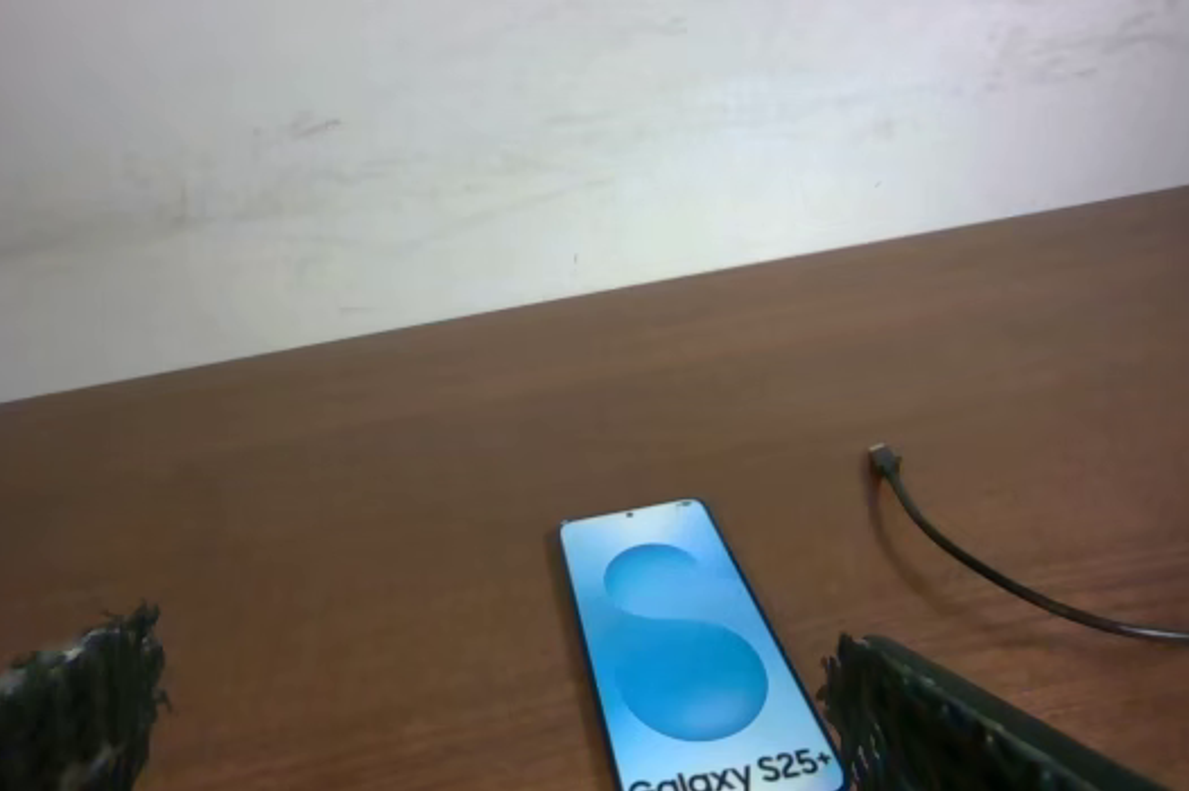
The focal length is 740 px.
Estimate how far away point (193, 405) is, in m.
0.566
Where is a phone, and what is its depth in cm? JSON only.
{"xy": [719, 744], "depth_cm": 25.8}
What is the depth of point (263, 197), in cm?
56.5
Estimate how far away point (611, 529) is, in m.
0.361
